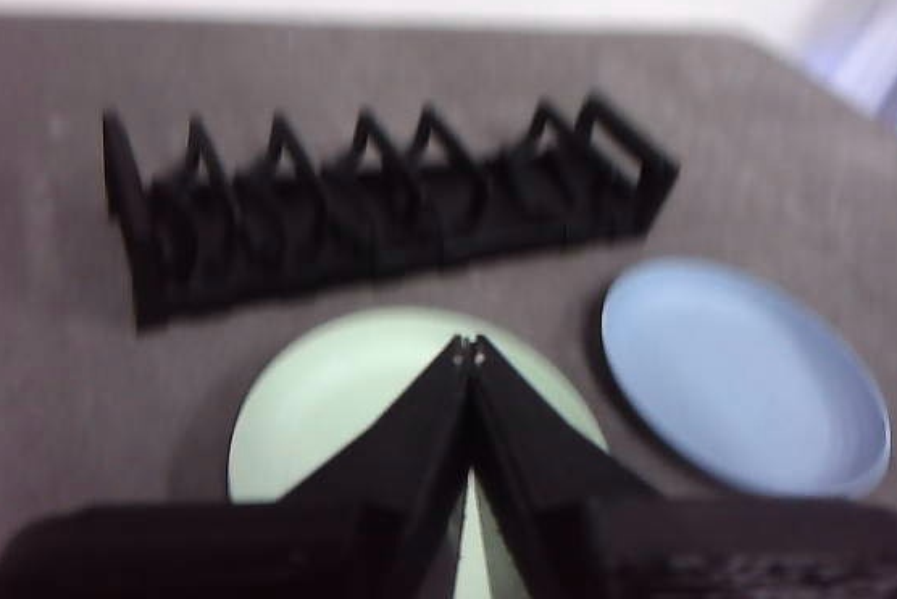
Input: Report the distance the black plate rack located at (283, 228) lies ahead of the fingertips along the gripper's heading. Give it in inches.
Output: It's 13.2 inches.
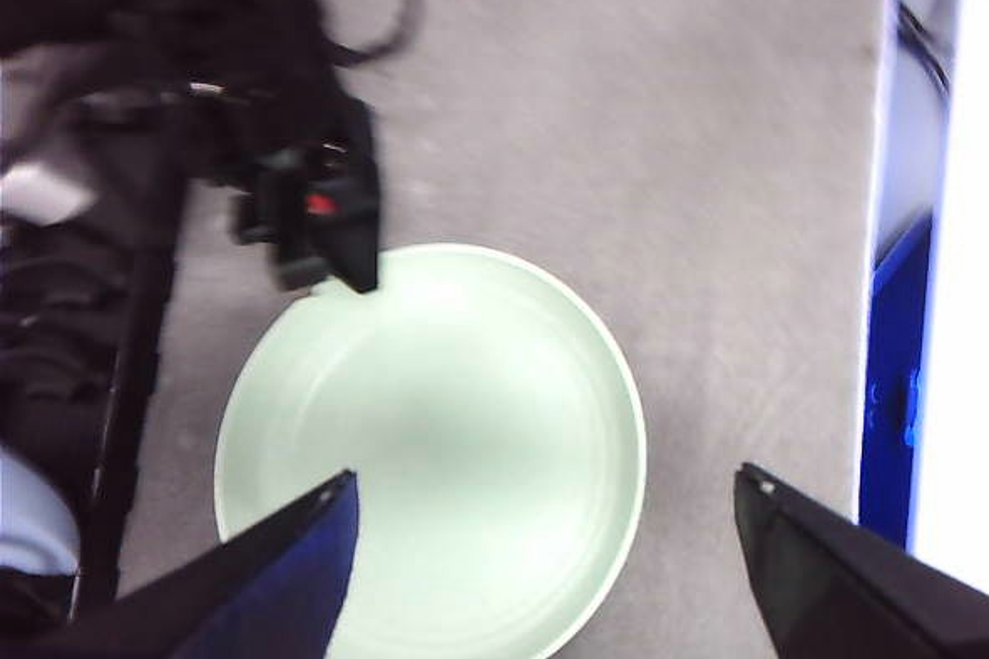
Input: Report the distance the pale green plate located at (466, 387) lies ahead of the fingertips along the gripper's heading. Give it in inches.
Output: It's 8.4 inches.
